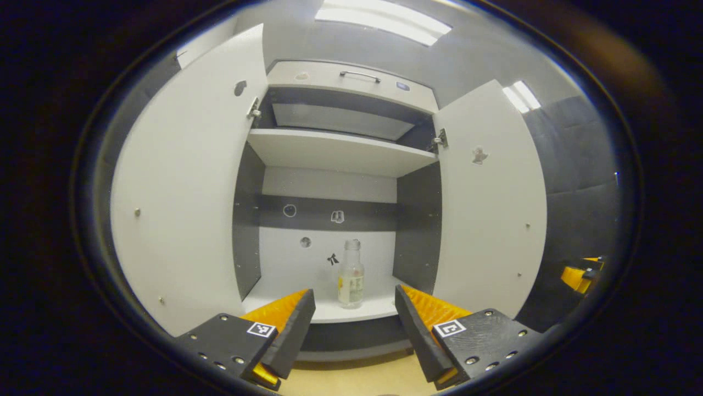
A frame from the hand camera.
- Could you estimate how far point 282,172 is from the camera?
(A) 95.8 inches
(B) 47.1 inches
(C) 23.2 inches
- (C)
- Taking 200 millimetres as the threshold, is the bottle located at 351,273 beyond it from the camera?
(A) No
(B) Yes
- (B)
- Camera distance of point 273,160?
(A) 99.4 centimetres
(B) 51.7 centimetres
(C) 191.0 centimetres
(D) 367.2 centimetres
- (B)
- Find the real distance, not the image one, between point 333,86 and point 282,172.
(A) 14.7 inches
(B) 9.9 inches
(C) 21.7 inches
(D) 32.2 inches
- (A)
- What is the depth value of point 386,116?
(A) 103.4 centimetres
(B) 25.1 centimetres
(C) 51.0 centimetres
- (C)
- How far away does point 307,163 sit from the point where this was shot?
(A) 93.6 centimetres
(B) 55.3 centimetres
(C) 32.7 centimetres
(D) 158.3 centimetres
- (B)
